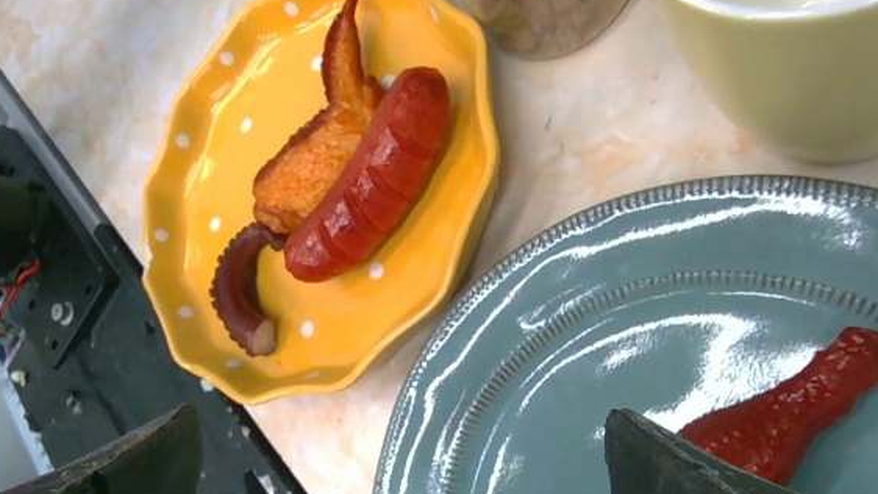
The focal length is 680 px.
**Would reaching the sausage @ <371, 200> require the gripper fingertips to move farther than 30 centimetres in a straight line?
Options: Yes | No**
No

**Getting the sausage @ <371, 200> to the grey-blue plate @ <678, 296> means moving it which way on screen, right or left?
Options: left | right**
right

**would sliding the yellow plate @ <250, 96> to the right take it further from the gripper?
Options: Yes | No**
No

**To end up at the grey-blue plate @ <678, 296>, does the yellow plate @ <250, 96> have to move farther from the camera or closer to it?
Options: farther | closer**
closer

